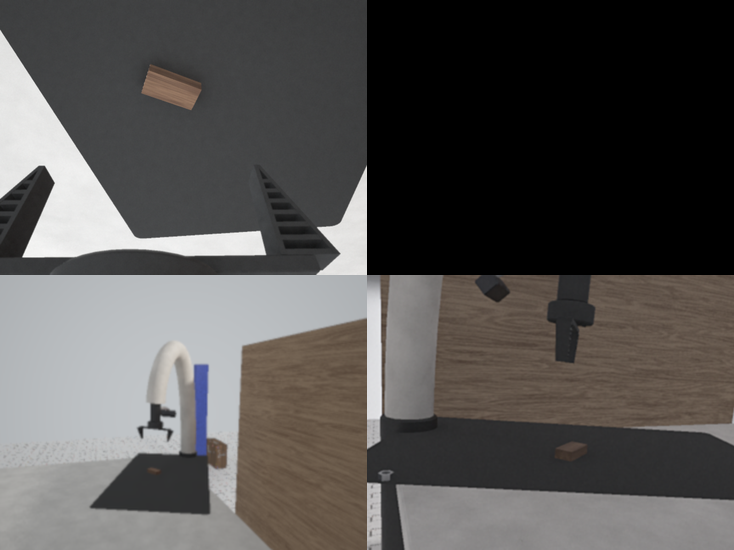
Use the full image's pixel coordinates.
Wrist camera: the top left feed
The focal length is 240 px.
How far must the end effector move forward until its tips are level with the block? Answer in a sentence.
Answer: For the fingertips to be even with the block, the arm must advance 11.4 centimetres.
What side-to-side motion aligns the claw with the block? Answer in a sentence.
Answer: The left/right gap between the gripper fingers and the block measures 0.8 centimetres right.
